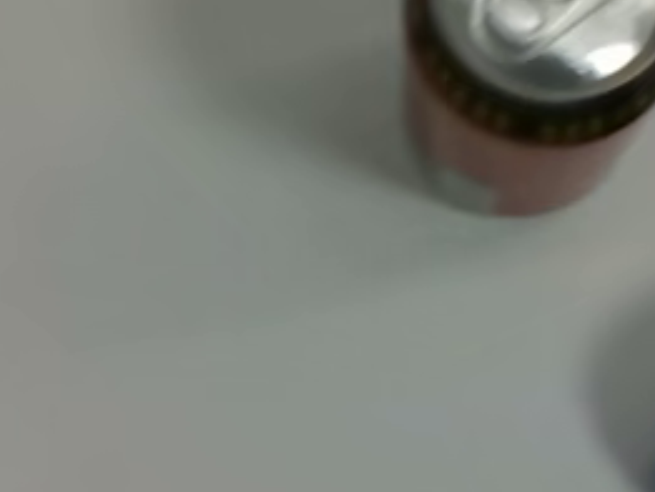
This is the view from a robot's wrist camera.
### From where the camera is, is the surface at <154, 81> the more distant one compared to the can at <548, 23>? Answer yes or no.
yes

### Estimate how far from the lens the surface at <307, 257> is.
413 millimetres

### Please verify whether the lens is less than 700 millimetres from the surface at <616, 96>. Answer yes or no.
yes

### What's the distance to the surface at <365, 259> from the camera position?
413 millimetres

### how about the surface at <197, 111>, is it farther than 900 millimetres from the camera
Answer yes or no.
no

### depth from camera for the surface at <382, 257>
413 millimetres

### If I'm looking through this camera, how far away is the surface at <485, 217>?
414 millimetres

